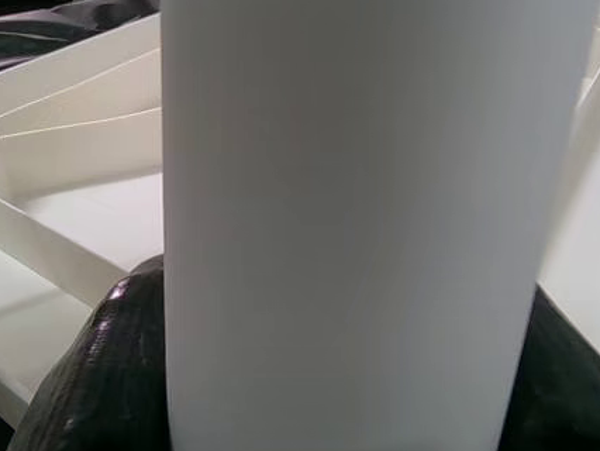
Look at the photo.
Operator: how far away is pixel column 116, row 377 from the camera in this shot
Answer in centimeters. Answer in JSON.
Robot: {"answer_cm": 5.8}
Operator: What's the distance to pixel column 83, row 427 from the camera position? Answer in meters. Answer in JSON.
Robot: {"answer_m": 0.054}
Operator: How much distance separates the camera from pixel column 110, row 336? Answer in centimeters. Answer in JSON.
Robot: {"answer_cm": 6.3}
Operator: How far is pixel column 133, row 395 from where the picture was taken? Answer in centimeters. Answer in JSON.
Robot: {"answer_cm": 5.7}
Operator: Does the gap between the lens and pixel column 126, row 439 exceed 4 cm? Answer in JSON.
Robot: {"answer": true}
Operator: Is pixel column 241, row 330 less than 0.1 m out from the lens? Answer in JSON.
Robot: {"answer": true}
